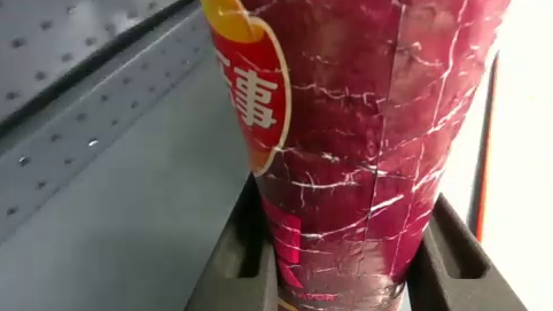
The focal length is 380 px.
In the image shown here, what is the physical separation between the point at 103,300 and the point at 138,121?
0.494 ft

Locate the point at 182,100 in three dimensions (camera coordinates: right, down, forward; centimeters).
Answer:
(-8.1, -4.7, 33.8)

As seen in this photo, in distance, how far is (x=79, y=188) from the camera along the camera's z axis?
28.0 cm

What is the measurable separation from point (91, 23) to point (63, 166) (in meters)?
0.10

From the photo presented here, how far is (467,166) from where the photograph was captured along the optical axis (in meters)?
0.30

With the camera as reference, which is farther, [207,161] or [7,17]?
[207,161]

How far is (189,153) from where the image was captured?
302 mm

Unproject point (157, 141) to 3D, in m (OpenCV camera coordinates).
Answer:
(-0.094, -0.010, 0.308)

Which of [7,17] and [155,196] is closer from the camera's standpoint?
[7,17]

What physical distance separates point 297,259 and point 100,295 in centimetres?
18.8

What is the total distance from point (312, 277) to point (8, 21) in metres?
0.21

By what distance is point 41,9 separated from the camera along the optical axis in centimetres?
21.4

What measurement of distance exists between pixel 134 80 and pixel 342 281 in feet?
0.86

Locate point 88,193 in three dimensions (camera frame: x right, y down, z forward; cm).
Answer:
(-13.2, 2.7, 27.6)

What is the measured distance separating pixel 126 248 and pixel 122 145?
0.313 feet

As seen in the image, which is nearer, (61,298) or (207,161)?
(61,298)

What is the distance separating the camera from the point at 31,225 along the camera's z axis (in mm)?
260

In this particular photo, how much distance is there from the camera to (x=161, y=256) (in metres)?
0.24

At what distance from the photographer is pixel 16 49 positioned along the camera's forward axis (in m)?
0.21

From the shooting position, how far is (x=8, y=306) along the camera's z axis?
221mm

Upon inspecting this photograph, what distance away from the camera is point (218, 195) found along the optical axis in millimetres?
273
